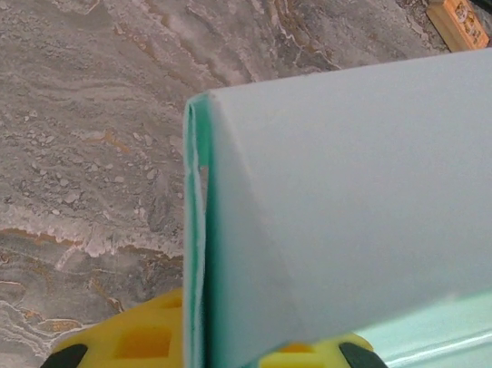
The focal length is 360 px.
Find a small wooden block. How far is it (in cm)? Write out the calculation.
Location: (450, 13)
Endpoints: (440, 33), (473, 12)
Size in the image = √((473 - 440)² + (33 - 12)²) = 39 px
Actual size ≈ 3.1 cm
Distance = focal length · actual size / size in the image = 360 · 3.1 / 39 = 28.6 cm
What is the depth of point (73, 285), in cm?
15.7
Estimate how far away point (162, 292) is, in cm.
17.5
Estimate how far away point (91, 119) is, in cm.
16.4
